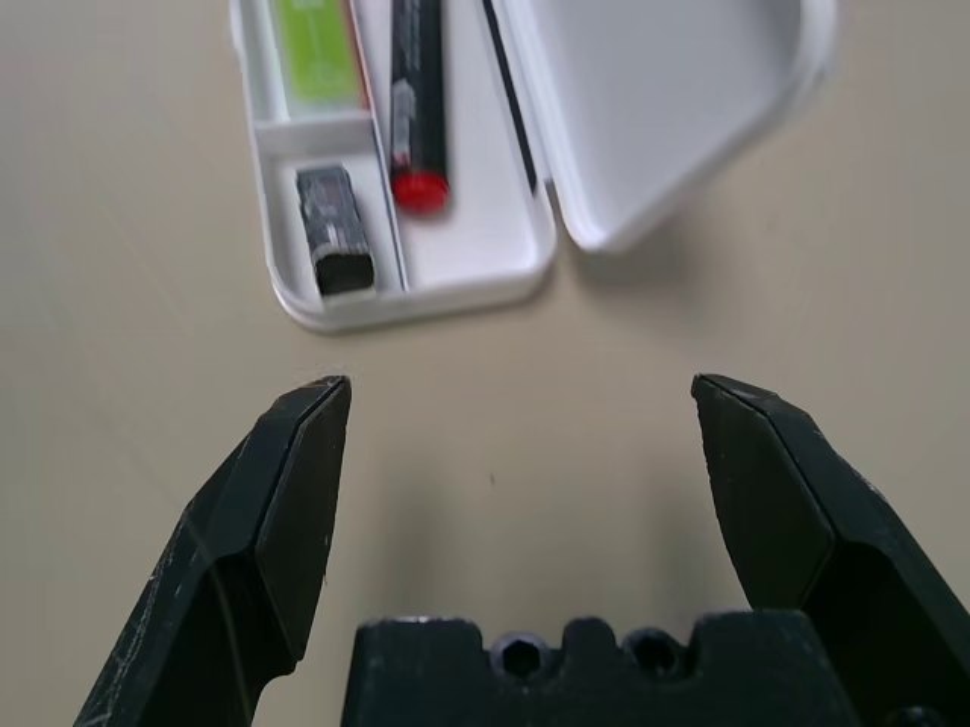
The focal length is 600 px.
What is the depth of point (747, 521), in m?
0.102
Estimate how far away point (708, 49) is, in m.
0.135
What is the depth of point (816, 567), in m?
0.081
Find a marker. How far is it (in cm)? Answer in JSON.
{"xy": [416, 105], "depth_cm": 18.7}
